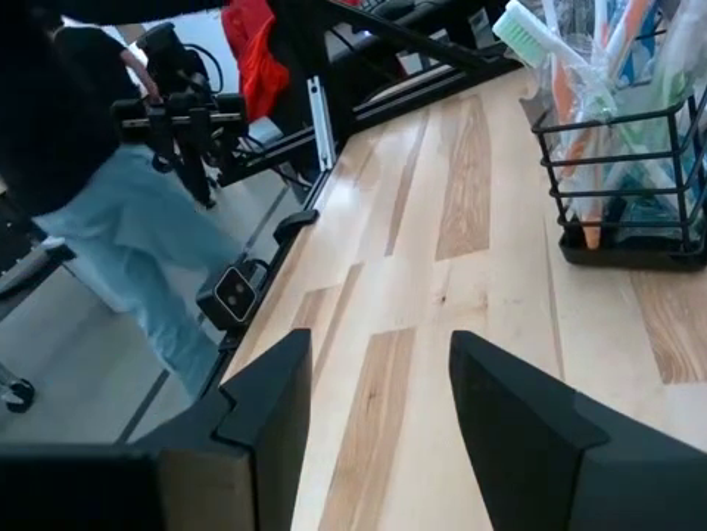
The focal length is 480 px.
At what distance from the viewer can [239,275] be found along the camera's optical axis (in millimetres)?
482

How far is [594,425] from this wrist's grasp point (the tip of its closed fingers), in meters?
0.052

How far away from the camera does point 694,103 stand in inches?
9.51

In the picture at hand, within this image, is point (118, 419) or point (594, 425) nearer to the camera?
point (594, 425)

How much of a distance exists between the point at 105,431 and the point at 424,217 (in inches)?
75.16

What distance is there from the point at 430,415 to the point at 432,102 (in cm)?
54.9

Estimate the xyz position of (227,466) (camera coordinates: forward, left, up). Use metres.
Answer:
(0.051, 0.014, -0.022)

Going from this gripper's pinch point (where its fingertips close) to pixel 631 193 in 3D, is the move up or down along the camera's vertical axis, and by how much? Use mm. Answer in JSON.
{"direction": "up", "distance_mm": 59}

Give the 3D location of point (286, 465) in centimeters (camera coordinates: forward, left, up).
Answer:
(7.8, 1.1, -3.3)

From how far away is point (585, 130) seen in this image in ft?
0.860

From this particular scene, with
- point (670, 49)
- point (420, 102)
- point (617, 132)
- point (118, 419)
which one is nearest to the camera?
point (670, 49)

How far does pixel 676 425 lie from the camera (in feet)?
0.710

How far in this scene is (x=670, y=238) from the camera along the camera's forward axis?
28.2cm

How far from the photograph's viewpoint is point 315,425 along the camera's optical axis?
310 mm

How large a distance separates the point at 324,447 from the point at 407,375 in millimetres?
69

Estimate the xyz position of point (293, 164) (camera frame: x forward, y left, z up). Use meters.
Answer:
(0.868, 0.109, 0.184)

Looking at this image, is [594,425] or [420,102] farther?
[420,102]

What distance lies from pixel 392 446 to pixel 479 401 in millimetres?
201

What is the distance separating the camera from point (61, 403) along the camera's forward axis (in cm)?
222.0

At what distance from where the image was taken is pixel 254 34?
1.526 metres

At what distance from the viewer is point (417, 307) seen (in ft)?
1.174

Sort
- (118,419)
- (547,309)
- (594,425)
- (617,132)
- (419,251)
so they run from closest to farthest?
1. (594,425)
2. (617,132)
3. (547,309)
4. (419,251)
5. (118,419)

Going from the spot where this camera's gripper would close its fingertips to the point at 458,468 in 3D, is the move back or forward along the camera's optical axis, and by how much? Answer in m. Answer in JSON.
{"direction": "forward", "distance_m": 0.136}

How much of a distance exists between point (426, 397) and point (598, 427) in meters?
0.232

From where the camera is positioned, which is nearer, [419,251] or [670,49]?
[670,49]

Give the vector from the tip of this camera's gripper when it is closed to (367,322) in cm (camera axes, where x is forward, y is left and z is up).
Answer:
(26.0, -0.4, -2.5)

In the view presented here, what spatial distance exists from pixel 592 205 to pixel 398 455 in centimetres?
18.9
